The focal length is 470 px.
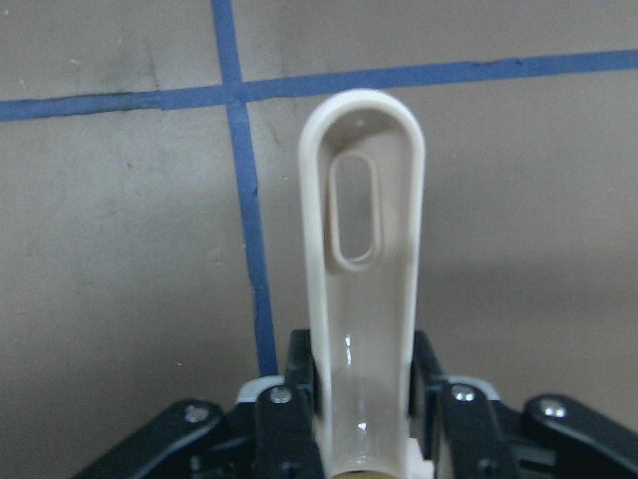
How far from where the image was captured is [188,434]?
9.5 cm

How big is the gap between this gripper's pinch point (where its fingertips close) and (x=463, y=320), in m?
0.10

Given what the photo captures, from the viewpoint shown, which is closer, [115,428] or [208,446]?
[208,446]

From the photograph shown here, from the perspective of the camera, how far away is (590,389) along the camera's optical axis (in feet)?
0.82

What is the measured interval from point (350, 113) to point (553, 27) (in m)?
0.17

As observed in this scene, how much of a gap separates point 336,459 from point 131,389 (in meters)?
0.13

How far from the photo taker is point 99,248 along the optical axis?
0.24 metres

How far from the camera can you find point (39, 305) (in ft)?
0.79

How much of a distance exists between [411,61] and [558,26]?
0.08 m

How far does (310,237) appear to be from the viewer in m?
0.13

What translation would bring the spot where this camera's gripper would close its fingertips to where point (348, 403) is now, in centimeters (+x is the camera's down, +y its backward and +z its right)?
(1.8, 0.0, -0.4)

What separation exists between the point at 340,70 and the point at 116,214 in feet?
0.44

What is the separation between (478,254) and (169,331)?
166 millimetres

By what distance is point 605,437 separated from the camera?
91 millimetres

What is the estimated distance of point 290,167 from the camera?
238 mm

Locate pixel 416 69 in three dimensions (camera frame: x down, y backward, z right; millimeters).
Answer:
(-85, -235, 45)

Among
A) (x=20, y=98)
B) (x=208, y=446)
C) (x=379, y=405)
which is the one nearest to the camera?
(x=208, y=446)

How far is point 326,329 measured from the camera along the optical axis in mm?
138

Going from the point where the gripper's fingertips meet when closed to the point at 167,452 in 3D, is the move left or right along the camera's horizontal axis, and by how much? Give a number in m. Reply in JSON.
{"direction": "left", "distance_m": 0.042}

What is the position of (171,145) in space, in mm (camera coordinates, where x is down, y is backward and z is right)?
(-47, -235, -78)

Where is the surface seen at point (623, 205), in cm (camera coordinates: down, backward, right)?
(-1.7, -24.1, 15.4)

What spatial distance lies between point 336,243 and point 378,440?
70 mm

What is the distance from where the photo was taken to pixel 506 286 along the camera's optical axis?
24.4cm

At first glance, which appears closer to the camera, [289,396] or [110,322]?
[289,396]

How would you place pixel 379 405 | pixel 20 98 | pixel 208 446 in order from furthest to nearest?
pixel 20 98 → pixel 379 405 → pixel 208 446

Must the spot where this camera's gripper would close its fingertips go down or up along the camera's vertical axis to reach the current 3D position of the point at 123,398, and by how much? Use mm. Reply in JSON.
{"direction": "down", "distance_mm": 46}
